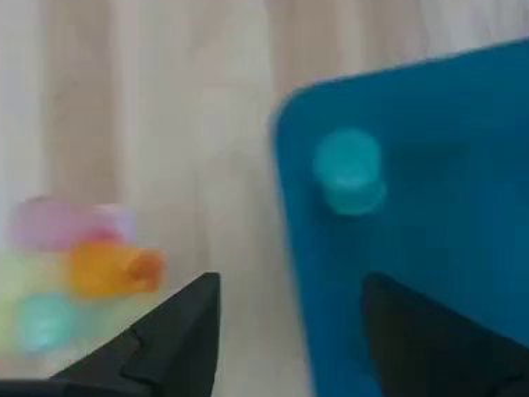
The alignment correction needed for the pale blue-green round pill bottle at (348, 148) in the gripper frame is 24 millimeters right and 21 millimeters up.
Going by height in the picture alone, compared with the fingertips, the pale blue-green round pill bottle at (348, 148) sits higher.
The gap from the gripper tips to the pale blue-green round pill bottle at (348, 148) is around 69 millimeters.
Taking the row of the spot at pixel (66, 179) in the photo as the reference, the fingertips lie below it.
